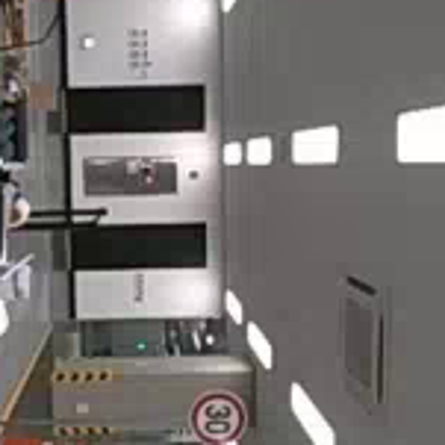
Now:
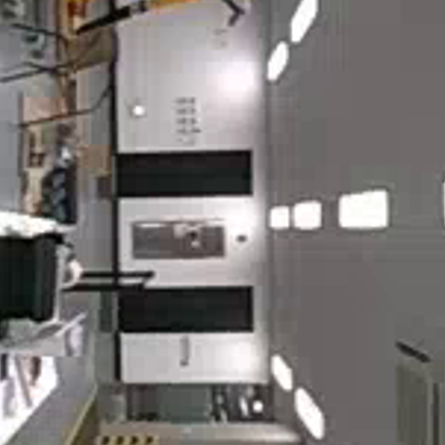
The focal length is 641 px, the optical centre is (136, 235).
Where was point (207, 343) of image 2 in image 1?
[161, 279]
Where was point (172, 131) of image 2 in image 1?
[124, 64]
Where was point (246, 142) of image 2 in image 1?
[199, 77]
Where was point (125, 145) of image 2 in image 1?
[75, 80]
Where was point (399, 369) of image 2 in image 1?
[347, 302]
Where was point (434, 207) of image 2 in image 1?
[386, 143]
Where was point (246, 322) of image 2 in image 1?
[199, 258]
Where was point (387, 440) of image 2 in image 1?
[333, 369]
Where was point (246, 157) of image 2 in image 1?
[199, 92]
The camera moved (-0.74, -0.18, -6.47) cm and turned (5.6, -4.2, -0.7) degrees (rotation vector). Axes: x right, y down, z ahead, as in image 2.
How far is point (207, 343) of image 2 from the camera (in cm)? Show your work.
Same point in image 1: (161, 279)
Lens distortion: small
Without the rotation = (161, 279) rotated by (-5.6, 4.2, 0.7) degrees = (208, 344)
Shift in x = 208 - 207 = 1 px, too small to triangulate
Depth by eye ≈ 934.2 cm
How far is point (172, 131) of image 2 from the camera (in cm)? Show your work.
Same point in image 1: (124, 64)
Lens distortion: small
Without the rotation = (124, 64) rotated by (-5.6, 4.2, 0.7) degrees = (172, 130)
Shift in y = 130 - 131 = -1 px, too small to triangulate
Depth by eye ≈ 918.2 cm
